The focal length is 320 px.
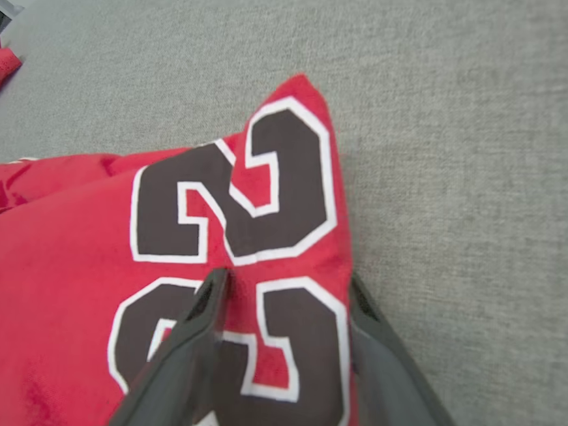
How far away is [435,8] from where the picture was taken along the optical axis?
4.88 inches

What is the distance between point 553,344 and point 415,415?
1.89 inches

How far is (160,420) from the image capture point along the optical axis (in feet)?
0.19

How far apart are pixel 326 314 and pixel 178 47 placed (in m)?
0.17

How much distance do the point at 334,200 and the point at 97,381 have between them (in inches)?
4.04

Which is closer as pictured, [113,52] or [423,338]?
[423,338]

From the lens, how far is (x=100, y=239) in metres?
0.12

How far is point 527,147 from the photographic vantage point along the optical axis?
9.6cm

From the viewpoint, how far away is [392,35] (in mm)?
127

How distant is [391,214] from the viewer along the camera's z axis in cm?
10.5

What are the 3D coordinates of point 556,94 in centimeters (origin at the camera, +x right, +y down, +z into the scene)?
(8.0, -3.5, 9.7)

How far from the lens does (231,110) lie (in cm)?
15.0

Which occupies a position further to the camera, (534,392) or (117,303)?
(117,303)

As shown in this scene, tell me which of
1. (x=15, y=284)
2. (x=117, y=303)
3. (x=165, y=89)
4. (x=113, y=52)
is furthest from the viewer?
(x=113, y=52)

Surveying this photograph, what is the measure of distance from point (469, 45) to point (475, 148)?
38 millimetres

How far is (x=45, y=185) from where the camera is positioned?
14.3 cm

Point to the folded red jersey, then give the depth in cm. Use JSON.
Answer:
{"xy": [54, 280], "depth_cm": 12.4}

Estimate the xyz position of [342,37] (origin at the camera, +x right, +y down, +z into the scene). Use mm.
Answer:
(23, -70, 137)
